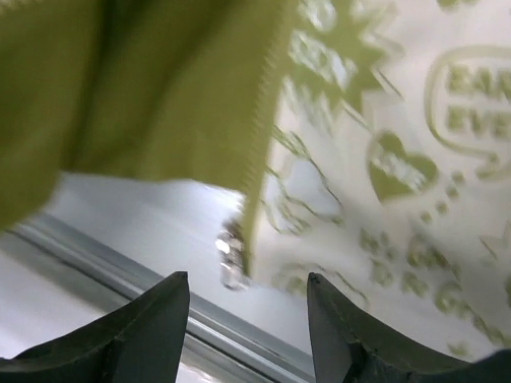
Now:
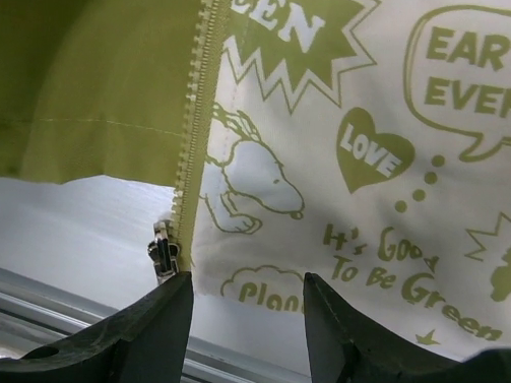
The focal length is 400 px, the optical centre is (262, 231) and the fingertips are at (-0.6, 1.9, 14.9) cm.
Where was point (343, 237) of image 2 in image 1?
[376, 242]
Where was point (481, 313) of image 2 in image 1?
[502, 322]
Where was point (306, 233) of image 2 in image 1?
[345, 237]
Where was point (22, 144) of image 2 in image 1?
[139, 156]
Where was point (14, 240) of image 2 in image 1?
[128, 229]
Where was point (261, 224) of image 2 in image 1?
[309, 227]
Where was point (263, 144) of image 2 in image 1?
[311, 160]
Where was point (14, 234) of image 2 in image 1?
[128, 224]
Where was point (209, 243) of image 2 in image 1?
[268, 241]
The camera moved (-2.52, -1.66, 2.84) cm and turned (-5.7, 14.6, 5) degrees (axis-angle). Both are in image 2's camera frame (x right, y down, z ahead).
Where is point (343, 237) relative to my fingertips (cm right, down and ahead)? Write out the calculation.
In image 1: (376, 242)
Lens distortion: small
Without the rotation = (376, 242) rotated by (5.7, -14.6, -5) degrees = (270, 197)
Parallax in x = 270 − 343 = -73 px
Pixels from centre = 270 − 262 = 8 px
Depth = (focal length × move right − pixels from centre × move ahead) / parallax = (400 × (-2.52) − 8 × 2.84) / (-73) = (-1008 − 22.72) / (-73) = -1030.72 / (-73) = 14.1 cm
Right of the camera = (x − centre x) × depth / focal length = (343 − 262) × 14.1 / 400 = 2.9 cm
Down from the camera = (y − centre y) × depth / focal length = (237 − 231) × 14.1 / 400 = 0.2 cm
From the fingertips = (right, down, depth) − fingertips = (2.9, 0.2, 14.1) − (-0.6, 1.9, 14.9) = (3.5, -1.7, -0.8) cm
Is that point where the fingertips would close? maybe
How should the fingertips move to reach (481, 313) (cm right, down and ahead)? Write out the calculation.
In image 1: (502, 322)
Lens distortion: small
Without the rotation = (502, 322) rotated by (5.7, -14.6, -5) degrees = (382, 259)
Parallax in x = 382 − 481 = -99 px
Pixels from centre = 382 − 262 = 120 px
Depth = (focal length × move right − pixels from centre × move ahead) / parallax = (400 × (-2.52) − 120 × 2.84) / (-99) = (-1008 − 340.8) / (-99) = -1348.8 / (-99) = 13.6 cm
Right of the camera = (x − centre x) × depth / focal length = (481 − 262) × 13.6 / 400 = 7.4 cm
Down from the camera = (y − centre y) × depth / focal length = (313 − 231) × 13.6 / 400 = 2.8 cm
From the fingertips = (right, down, depth) − fingertips = (7.4, 2.8, 13.6) − (-0.6, 1.9, 14.9) = (8.0, 0.9, -1.3) cm
Is that point where the fingertips would close? no
